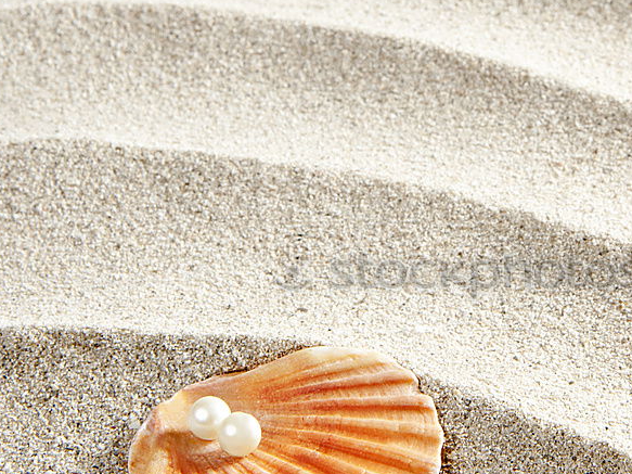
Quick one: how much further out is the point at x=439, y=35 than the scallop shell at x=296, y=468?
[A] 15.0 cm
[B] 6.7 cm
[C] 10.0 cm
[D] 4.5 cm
B

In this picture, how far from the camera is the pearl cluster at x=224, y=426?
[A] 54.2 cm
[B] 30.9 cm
B

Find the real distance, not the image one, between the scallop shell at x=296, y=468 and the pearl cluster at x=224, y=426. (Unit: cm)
1.7 cm.

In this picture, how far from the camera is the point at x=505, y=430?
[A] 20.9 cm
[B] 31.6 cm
B

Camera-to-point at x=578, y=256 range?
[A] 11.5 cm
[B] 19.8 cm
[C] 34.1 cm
C

